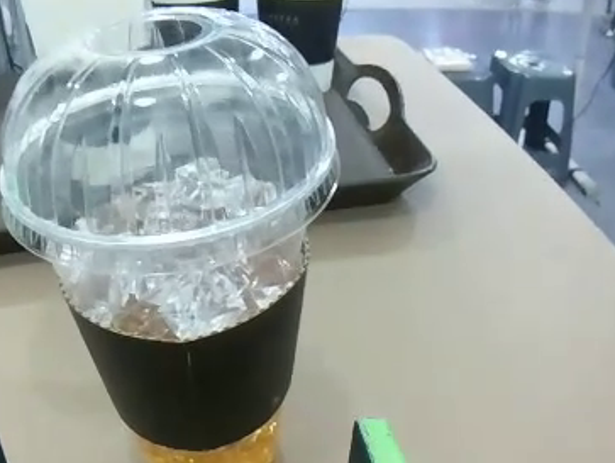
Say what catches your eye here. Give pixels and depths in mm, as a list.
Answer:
- cup (182, 250): 127 mm

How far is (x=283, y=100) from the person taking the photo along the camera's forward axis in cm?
14.0

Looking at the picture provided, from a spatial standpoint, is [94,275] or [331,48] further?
[331,48]

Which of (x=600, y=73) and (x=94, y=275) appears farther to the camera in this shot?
(x=600, y=73)

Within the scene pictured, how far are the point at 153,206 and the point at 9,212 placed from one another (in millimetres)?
41

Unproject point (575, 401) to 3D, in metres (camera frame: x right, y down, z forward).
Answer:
(0.131, 0.080, 0.271)

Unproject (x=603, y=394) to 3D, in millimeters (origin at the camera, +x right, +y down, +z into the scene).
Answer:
(149, 79, 274)

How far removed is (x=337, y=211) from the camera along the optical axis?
1.314 ft

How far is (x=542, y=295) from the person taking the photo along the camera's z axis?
1.095ft

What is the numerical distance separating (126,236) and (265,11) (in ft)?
1.377

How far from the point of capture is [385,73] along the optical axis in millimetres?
492

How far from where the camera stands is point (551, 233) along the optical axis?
1.257ft

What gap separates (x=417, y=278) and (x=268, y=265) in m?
0.207

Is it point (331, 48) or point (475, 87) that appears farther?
point (475, 87)

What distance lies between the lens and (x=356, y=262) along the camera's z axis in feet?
1.172

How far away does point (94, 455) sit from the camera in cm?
24.4

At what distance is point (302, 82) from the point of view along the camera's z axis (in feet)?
0.498

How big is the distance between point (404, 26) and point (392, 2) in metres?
0.670
